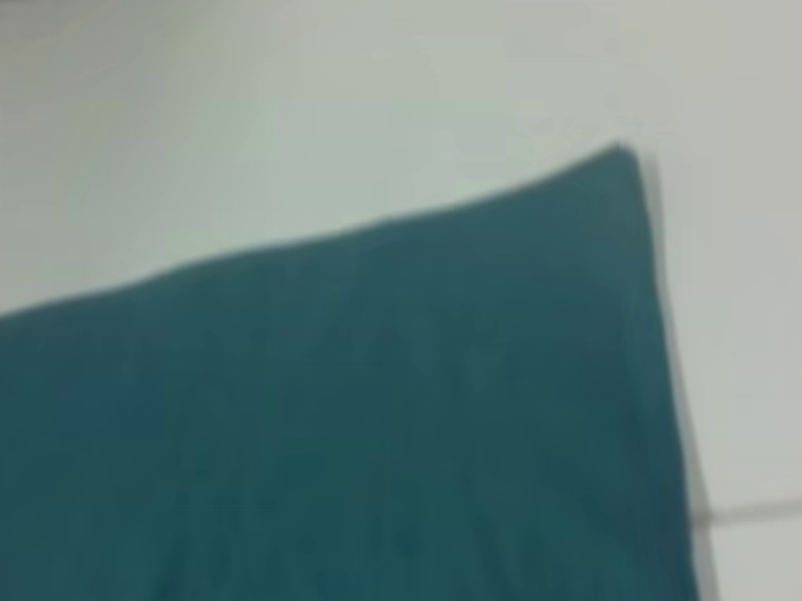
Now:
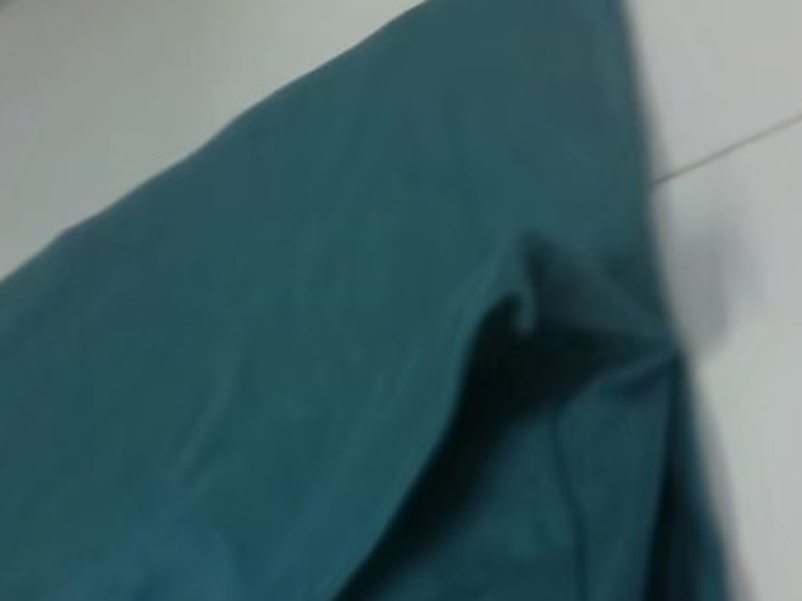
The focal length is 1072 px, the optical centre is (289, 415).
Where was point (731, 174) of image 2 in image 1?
[786, 541]
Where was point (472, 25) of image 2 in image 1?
[476, 260]
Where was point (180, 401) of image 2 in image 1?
[63, 593]
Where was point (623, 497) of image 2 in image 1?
out of view
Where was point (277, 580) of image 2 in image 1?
out of view
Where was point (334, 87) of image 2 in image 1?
[304, 272]
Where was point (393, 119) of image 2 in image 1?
[374, 333]
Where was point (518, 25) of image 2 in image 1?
[532, 279]
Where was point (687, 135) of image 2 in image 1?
[731, 475]
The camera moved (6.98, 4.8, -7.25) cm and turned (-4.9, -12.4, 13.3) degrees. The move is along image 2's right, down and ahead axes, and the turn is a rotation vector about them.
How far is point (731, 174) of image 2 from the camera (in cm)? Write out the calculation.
Same point in image 1: (786, 541)
Lens distortion: small
Corrected for the turn = (786, 541) rotated by (4.9, 12.4, -13.3) degrees = (1109, 297)
Parallax in x = 1109 - 731 = 378 px
Pixels from centre = 1109 - 289 = 820 px
Depth = (focal length × move right - pixels from centre × move ahead) / parallax = (1072 × 6.98 - 820 × (-7.25)) / 378 = (7482.56 - (-5945)) / 378 = 13427.56 / 378 = 35.5 cm
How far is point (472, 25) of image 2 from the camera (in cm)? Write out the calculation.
Same point in image 1: (476, 260)
Lens distortion: small
Corrected for the turn = (476, 260) rotated by (4.9, 12.4, -13.3) degrees = (676, 82)
Parallax in x = 676 - 472 = 204 px
Pixels from centre = 676 - 289 = 387 px
Depth = (focal length × move right - pixels from centre × move ahead) / parallax = (1072 × 6.98 - 387 × (-7.25)) / 204 = (7482.56 - (-2805.75)) / 204 = 10288.31 / 204 = 50.4 cm
